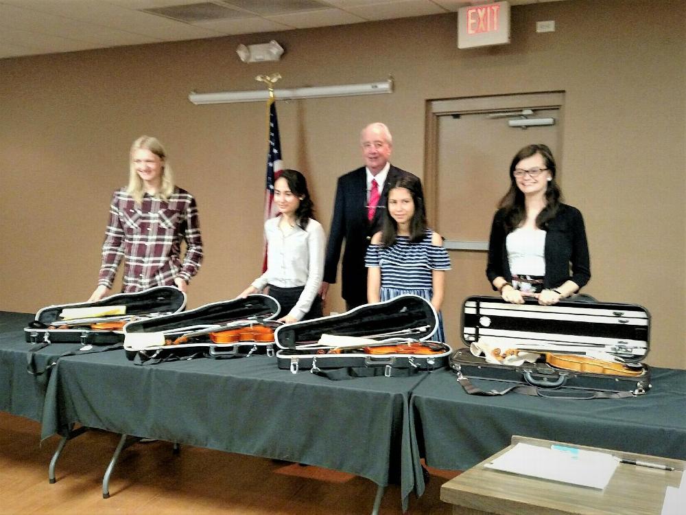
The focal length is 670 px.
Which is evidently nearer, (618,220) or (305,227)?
(305,227)

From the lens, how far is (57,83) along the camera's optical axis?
613cm

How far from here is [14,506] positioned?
2742 millimetres

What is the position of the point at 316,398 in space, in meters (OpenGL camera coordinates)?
(-0.09, -0.45, -2.17)

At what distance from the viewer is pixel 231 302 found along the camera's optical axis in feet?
9.46

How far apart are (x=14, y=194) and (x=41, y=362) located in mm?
4466

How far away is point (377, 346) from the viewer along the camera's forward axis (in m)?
2.39

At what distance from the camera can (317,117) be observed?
5.08 metres

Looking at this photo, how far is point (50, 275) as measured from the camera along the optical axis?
6.28 meters

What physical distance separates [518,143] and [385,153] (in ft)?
5.02

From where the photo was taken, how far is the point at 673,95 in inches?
157

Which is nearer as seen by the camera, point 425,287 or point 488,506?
point 488,506

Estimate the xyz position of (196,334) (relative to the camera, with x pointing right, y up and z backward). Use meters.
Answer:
(-0.56, -0.30, -2.58)

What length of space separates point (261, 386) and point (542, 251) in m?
1.15

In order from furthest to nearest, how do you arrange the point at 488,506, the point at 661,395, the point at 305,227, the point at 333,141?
the point at 333,141
the point at 305,227
the point at 661,395
the point at 488,506

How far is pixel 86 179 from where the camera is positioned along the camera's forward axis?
603 cm

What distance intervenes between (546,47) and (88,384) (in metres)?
3.39

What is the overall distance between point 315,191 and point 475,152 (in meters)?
1.24

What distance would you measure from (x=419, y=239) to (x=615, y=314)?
0.79 meters

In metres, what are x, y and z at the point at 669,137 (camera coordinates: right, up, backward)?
(1.95, 0.71, -4.02)

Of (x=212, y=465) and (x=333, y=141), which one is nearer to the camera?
(x=212, y=465)

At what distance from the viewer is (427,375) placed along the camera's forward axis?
2.26m

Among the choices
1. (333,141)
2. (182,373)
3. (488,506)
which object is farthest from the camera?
(333,141)
